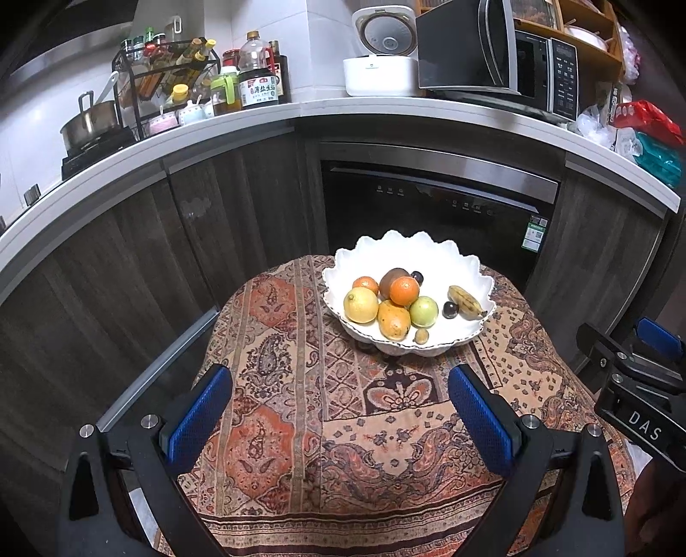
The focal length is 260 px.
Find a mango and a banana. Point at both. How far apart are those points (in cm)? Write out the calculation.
Mango: pixel (393, 319), depth ≈ 38.4 cm
Banana: pixel (466, 302), depth ≈ 38.8 cm
Difference in the image plane ≈ 12.6 cm
Depth difference = 38.8 − 38.4 = 0.4 cm
Distance = √(difference in the image plane² + depth difference²) = √(12.6² + 0.4²) = 12.6 cm
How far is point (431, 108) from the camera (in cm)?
40.7
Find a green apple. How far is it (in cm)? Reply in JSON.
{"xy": [423, 312], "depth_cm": 39.1}
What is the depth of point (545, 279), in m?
0.509
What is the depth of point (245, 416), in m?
0.315
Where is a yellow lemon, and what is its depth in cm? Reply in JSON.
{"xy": [361, 304], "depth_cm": 38.7}
